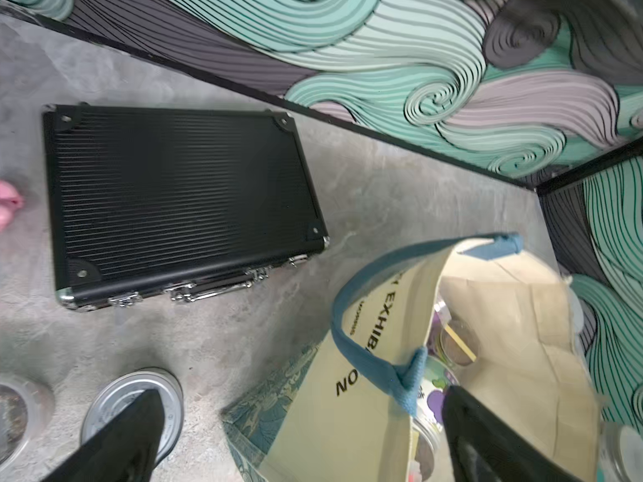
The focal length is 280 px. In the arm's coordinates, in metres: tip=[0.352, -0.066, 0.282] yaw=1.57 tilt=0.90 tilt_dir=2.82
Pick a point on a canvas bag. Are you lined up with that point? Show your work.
Canvas bag: at (322, 422)
Where the gripper would land, going straight down: (217, 364)
Offset right in the picture ≈ 0.072 m
Offset up in the picture ≈ -0.036 m
Picture right, in the arm's axes = (cos(yaw), sin(yaw)) = (cos(1.57), sin(1.57)) = (0.001, 1.000)
Picture up, in the arm's axes = (-sin(yaw), cos(yaw)) = (-1.000, 0.001)
Move = offset right · picture right + offset up · picture up = 0.072 · (0.001, 1.000) + (-0.036) · (-1.000, 0.001) = (0.036, 0.072) m
New position = tip + move = (0.352, -0.066) + (0.036, 0.072) = (0.388, 0.006) m
Length of the move = √(0.036² + 0.072²) = 0.080 m
Lined up (within 0.02 m)? 0.080 ≥ 0.02, so no
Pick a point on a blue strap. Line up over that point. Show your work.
Blue strap: at (397, 380)
Where the gripper would land, going straight down: (217, 364)
Offset right in the picture ≈ 0.082 m
Offset up in the picture ≈ -0.002 m
Picture right, in the arm's axes = (cos(yaw), sin(yaw)) = (cos(1.57), sin(1.57)) = (0.001, 1.000)
Picture up, in the arm's axes = (-sin(yaw), cos(yaw)) = (-1.000, 0.001)
Move = offset right · picture right + offset up · picture up = 0.082 · (0.001, 1.000) + (-0.002) · (-1.000, 0.001) = (0.002, 0.082) m
New position = tip + move = (0.352, -0.066) + (0.002, 0.082) = (0.354, 0.016) m
Length of the move = √(0.002² + 0.082²) = 0.082 m
Lined up already (within 0.02 m)? 0.082 ≥ 0.02, so no
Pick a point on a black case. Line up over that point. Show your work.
Black case: at (184, 205)
Where the gripper would land, going straight down: (217, 364)
Offset right in the picture ≈ -0.060 m
Offset up in the picture ≈ 0.159 m
Picture right, in the arm's axes = (cos(yaw), sin(yaw)) = (cos(1.57), sin(1.57)) = (0.001, 1.000)
Picture up, in the arm's axes = (-sin(yaw), cos(yaw)) = (-1.000, 0.001)
Move = offset right · picture right + offset up · picture up = -0.060 · (0.001, 1.000) + 0.159 · (-1.000, 0.001) = (-0.159, -0.060) m
New position = tip + move = (0.352, -0.066) + (-0.159, -0.060) = (0.193, -0.126) m
Length of the move = √((-0.159)² + (-0.060)²) = 0.170 m
Lined up already (within 0.02 m)? 0.170 ≥ 0.02, so no
